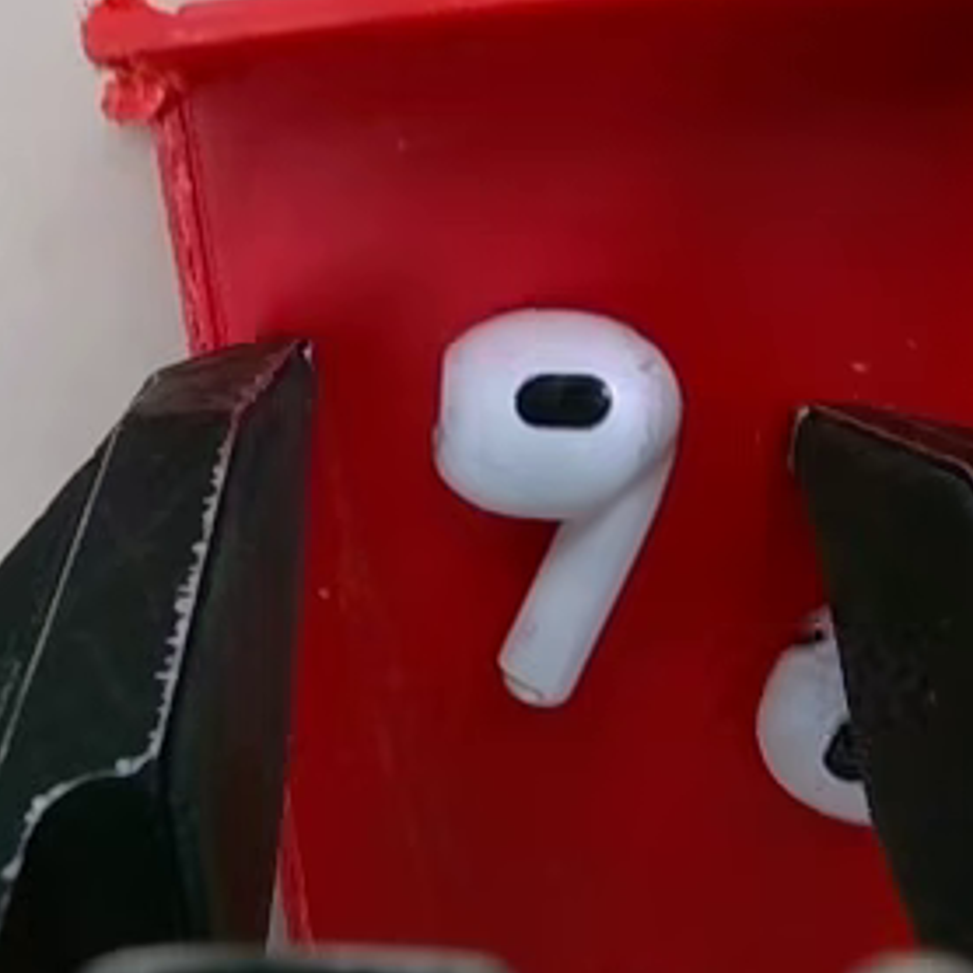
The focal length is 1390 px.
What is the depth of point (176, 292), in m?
0.114
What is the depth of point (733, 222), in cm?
10.7
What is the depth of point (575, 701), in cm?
11.5
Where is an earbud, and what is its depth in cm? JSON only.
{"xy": [561, 404], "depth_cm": 9.9}
